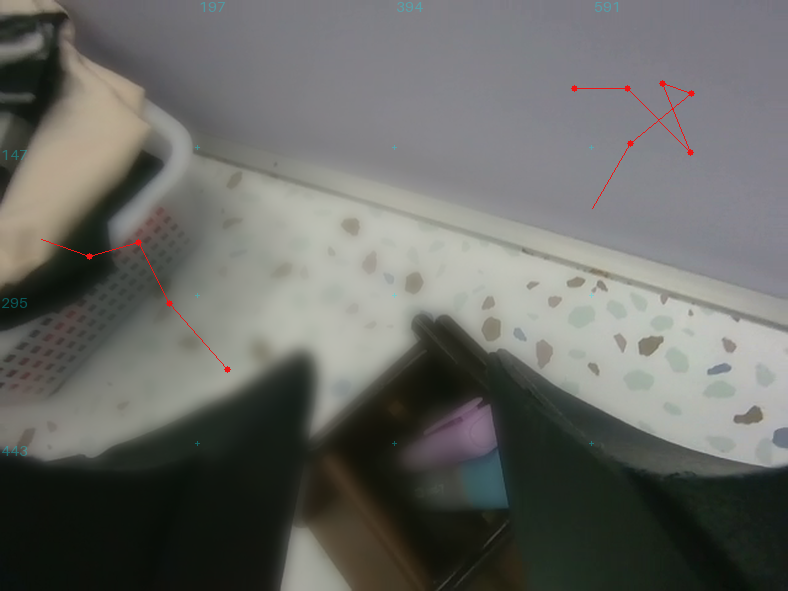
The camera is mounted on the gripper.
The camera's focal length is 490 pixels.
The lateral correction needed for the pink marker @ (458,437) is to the right.
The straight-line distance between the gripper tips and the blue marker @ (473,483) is 7.9 cm.
